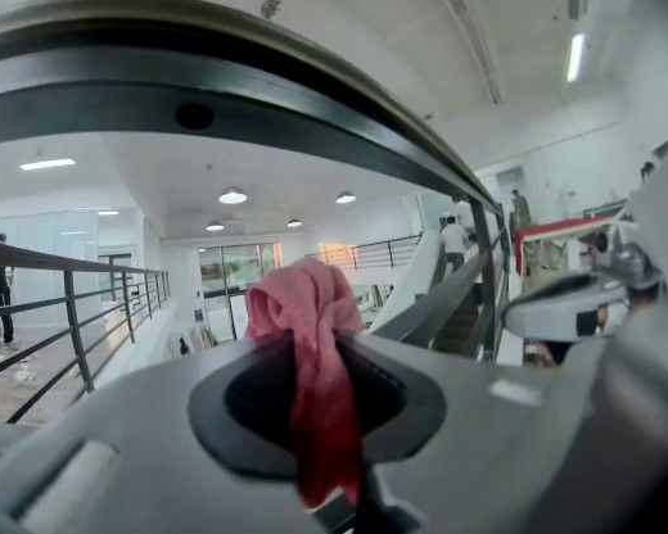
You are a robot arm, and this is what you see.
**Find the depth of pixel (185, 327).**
Approx. 16.5 feet

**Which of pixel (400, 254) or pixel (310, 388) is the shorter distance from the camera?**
Pixel (310, 388)

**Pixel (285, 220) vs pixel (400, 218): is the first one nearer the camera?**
No

